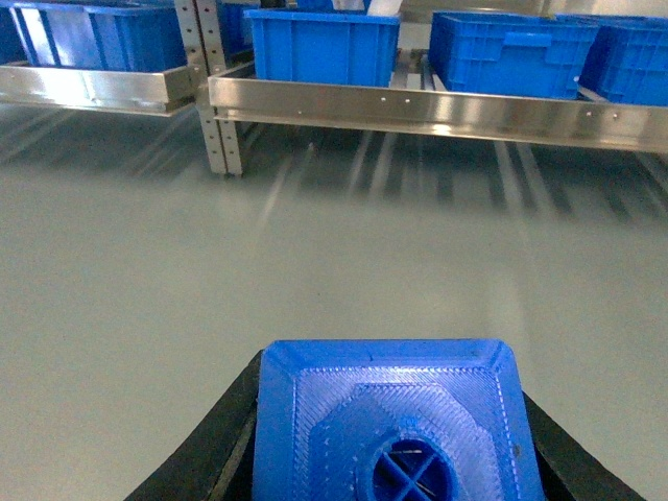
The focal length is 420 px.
Camera-to-point at column 334, row 368 range? No need to be exact.
Answer: 0.07 m.
Would the point at column 200, row 85 be farther from the viewpoint than the point at column 535, row 84? Write 1 for yes and 0 for no.
Answer: 1
So is the point at column 360, row 199 further from the camera than 0.85 m, would you say? Write 1 for yes and 0 for no.
Answer: 1
please estimate depth for the point at column 414, row 186
No need to be exact.
Answer: 1.41 m.
Say the depth of the point at column 362, row 76. No need to be exact.
Answer: 1.03 m.
